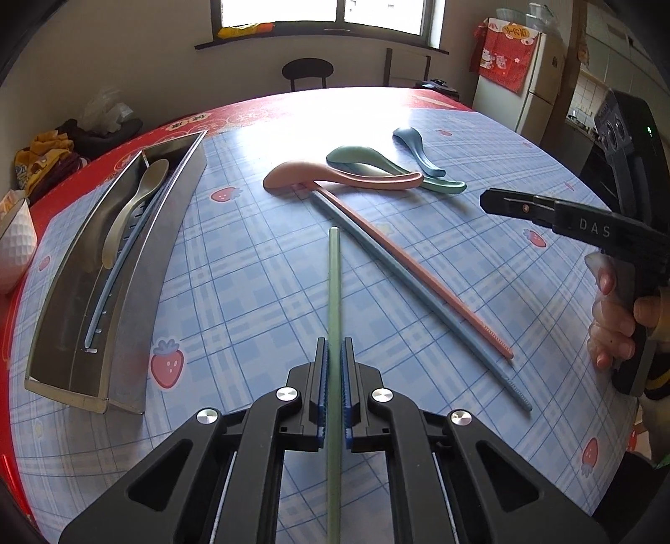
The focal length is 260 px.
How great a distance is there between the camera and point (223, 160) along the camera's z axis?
259 mm

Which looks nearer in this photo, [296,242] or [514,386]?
[514,386]

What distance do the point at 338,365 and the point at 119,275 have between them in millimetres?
183

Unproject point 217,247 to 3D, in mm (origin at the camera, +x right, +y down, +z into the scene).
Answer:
(-85, -23, 175)

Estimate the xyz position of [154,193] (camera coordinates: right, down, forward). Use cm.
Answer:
(-18.6, -8.9, 21.2)

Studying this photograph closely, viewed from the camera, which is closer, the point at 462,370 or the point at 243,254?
the point at 462,370

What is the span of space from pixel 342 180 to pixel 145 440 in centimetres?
24.3

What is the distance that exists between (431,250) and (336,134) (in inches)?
8.83

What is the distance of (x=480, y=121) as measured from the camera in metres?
0.448

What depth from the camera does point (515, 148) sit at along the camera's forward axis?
14.41 inches

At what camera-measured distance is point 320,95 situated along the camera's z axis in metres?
0.458

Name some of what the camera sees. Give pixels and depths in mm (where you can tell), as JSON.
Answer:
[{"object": "blue chopstick", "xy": [419, 293], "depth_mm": 154}, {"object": "fridge", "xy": [532, 84]}, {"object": "blue spoon", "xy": [419, 151], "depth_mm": 270}, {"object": "green spoon", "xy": [377, 165], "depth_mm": 235}, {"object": "green chopstick", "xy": [334, 285], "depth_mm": 155}, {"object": "steel utensil tray", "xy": [126, 289], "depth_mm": 103}]

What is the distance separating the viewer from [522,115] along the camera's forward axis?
109.5 centimetres

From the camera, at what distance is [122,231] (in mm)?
168

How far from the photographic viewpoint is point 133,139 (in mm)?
365

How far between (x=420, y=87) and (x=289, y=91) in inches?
27.94

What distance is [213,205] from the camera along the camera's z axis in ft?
0.678
